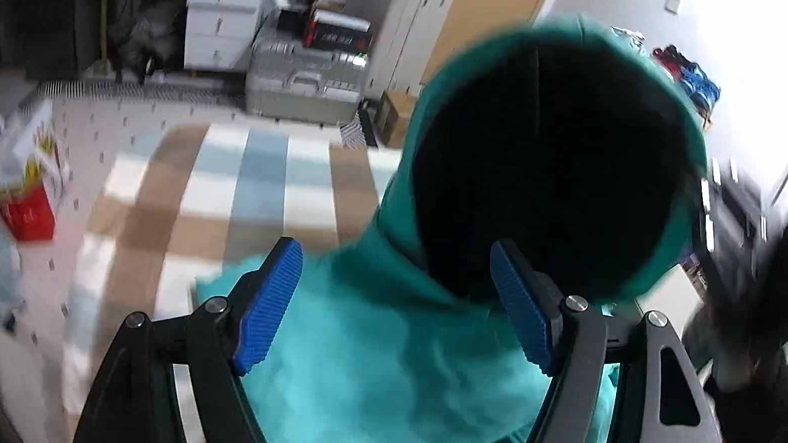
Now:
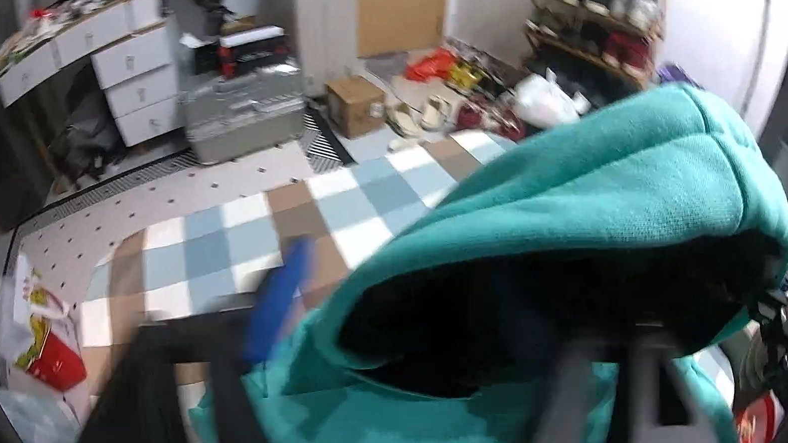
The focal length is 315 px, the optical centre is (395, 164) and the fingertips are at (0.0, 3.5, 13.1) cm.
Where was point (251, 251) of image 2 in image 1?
[304, 182]
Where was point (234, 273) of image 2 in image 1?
[285, 192]
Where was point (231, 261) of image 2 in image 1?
[286, 182]
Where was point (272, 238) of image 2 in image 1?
[328, 179]
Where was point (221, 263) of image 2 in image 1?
[277, 179]
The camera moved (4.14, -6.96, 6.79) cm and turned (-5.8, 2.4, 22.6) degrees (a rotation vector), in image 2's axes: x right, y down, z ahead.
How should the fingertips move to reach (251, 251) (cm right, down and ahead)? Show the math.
Match in image 1: (304, 182)
Lens distortion: too large to triangulate
Depth by eye ≈ 31.8 cm
Right of the camera ≈ -16.3 cm
Down from the camera ≈ 9.9 cm
Offset = (right, down, depth) - fingertips = (-16.3, 9.9, 31.8) - (0.0, 3.5, 13.1) = (-16.3, 6.4, 18.7) cm
Would closing now pinch that exact spot? no
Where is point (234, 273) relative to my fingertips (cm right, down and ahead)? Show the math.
Match in image 1: (285, 192)
Lens distortion: too large to triangulate
Depth by eye ≈ 29.2 cm
Right of the camera ≈ -17.3 cm
Down from the camera ≈ 11.8 cm
Offset = (right, down, depth) - fingertips = (-17.3, 11.8, 29.2) - (0.0, 3.5, 13.1) = (-17.3, 8.3, 16.1) cm
Would closing now pinch that exact spot? no
